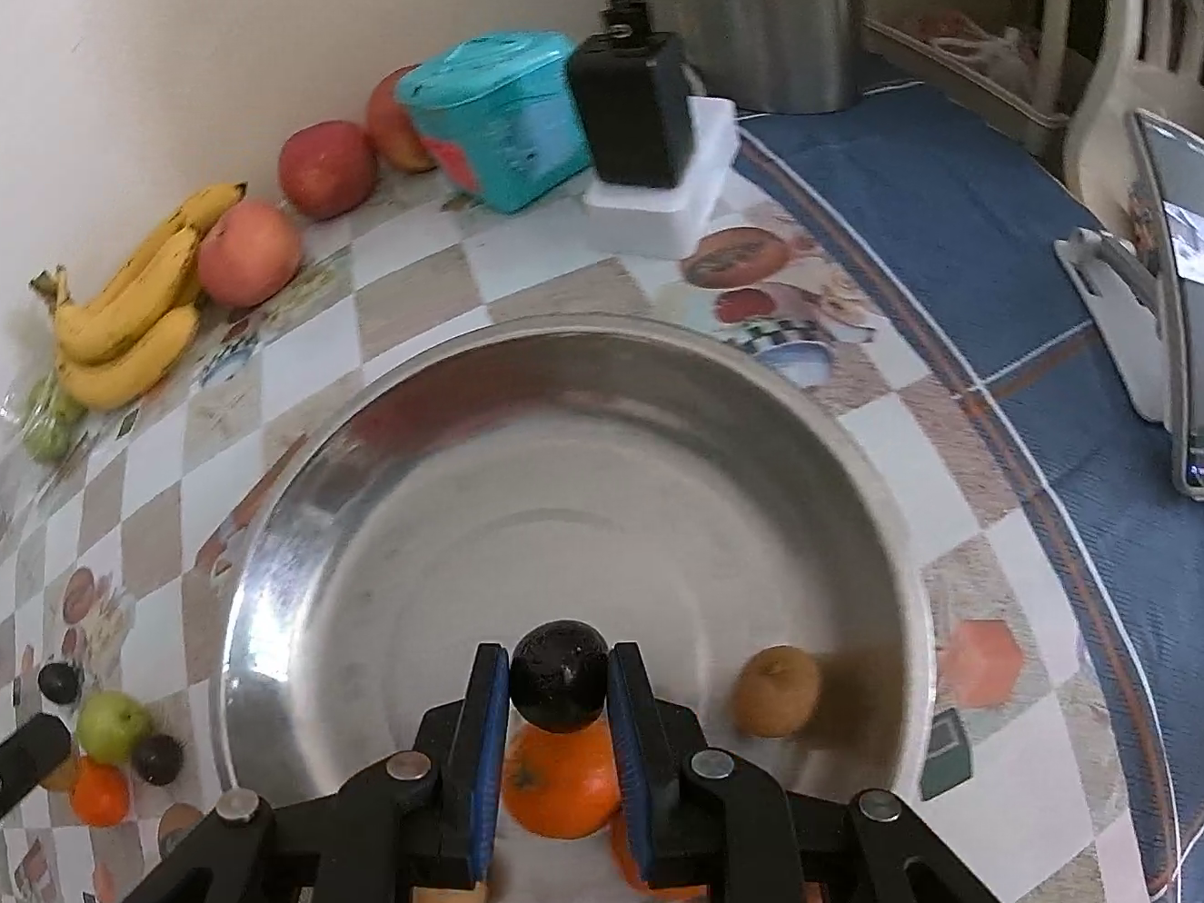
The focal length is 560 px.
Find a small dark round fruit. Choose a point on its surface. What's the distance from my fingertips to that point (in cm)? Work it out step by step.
Where the fingertips would meet: pixel (555, 670), depth ≈ 12.9 cm
Small dark round fruit: pixel (561, 661), depth ≈ 11.6 cm
Ahead = object depth - fingertip depth = 11.6 - 12.9 = -1.3 cm
Right of the fingertips ≈ 0.1 cm
Down from the fingertips ≈ -0.6 cm
Straight-line distance = √(ahead² + right² + down²) = √((-1.3)² + 0.1² + (-0.6)²) = 1.4 cm
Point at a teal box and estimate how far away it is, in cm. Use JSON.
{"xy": [490, 107], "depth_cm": 21.1}
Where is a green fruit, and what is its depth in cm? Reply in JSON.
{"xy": [116, 723], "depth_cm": 19.2}
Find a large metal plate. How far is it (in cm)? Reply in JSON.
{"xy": [626, 477], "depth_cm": 19.3}
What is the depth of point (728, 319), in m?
0.208
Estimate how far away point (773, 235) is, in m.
0.220
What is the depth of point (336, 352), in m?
0.266
